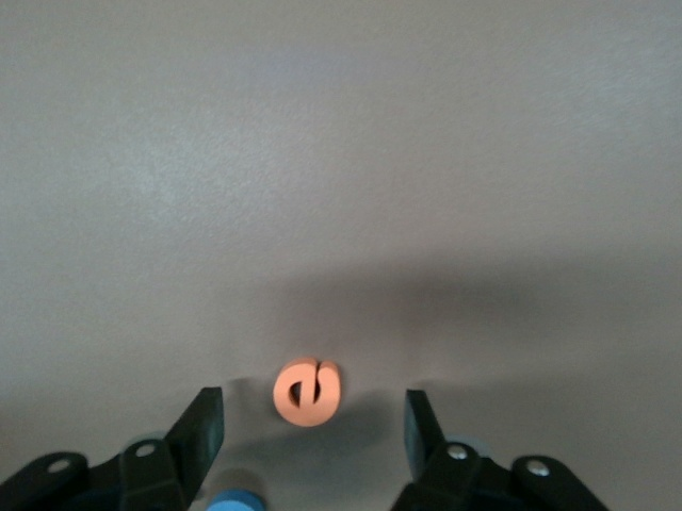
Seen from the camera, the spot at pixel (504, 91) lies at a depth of 15.8 centimetres.
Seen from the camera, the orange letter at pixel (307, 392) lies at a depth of 16.1 centimetres.
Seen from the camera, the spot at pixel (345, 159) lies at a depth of 16.0 centimetres.
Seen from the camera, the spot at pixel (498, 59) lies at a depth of 15.8 centimetres.
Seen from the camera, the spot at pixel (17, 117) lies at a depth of 16.1 centimetres.
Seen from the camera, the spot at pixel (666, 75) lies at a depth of 15.7 centimetres.
